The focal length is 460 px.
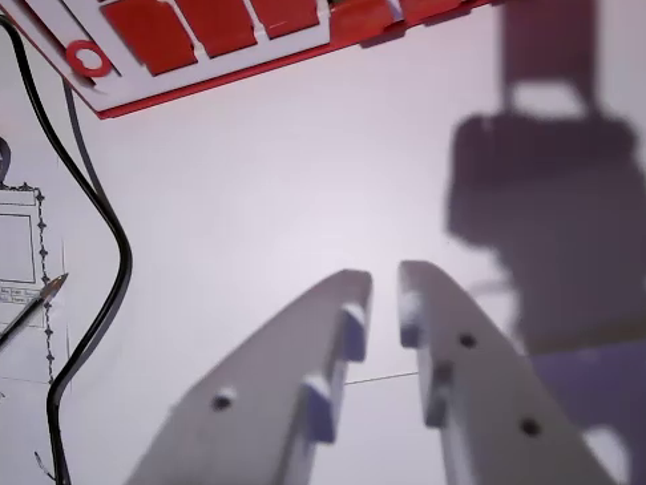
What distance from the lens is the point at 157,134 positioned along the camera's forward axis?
10.03 inches

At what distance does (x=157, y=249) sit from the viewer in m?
0.267

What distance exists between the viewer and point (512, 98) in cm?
21.6

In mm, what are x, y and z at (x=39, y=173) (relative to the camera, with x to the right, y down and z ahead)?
(-163, -40, 273)

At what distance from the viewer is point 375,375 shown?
25.4 cm

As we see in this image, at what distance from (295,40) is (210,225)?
108 millimetres

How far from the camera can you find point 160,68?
228 millimetres

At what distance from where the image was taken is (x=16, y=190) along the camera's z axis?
0.278 meters

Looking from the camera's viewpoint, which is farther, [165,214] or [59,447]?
[59,447]

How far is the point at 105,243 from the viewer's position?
27.3 cm

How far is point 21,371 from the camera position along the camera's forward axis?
0.980ft

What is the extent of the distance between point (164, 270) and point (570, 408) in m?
0.231

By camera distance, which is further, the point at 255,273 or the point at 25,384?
the point at 25,384

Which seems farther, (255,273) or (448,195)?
(255,273)

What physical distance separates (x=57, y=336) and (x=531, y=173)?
285 mm

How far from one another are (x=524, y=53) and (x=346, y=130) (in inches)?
3.64

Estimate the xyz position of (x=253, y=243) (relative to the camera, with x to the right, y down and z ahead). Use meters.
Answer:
(-0.038, 0.001, 0.255)

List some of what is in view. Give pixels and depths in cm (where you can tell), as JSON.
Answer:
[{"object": "plain white tabletop", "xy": [317, 189], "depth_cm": 24.3}, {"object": "loose black cable", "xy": [104, 222]}, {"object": "pencil", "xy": [4, 338], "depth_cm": 29.5}]
